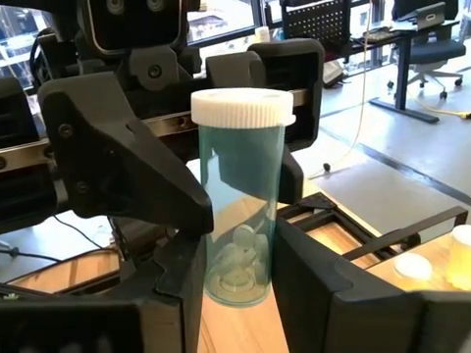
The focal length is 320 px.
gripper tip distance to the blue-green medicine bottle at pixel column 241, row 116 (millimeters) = 46
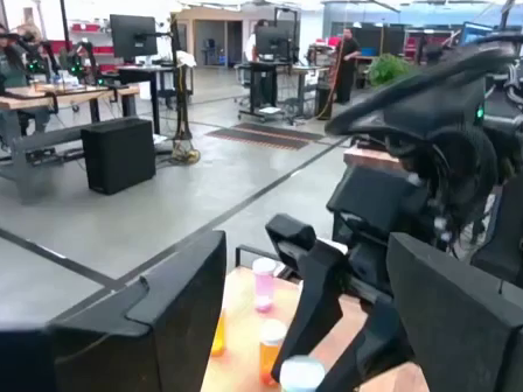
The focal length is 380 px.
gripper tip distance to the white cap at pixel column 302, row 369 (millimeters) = 146
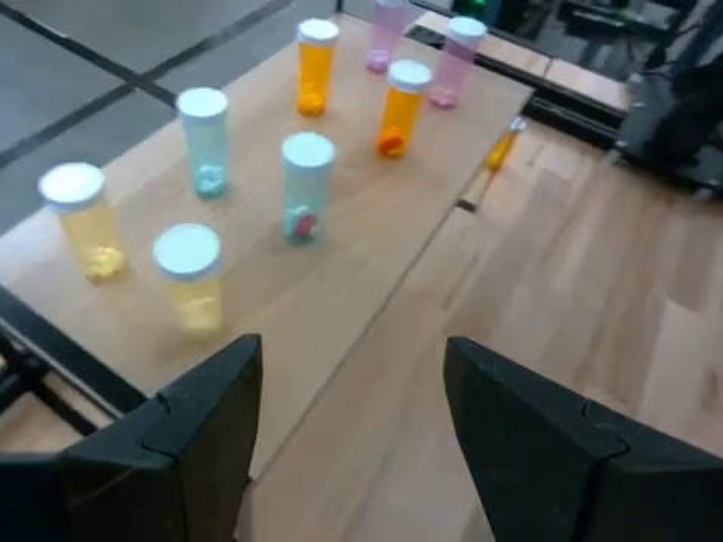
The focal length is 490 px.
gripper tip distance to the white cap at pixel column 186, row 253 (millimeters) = 113
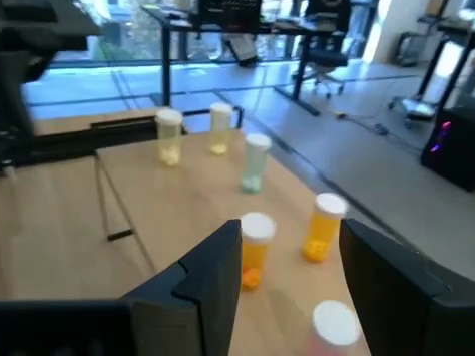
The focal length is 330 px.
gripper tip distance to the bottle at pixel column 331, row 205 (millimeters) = 160
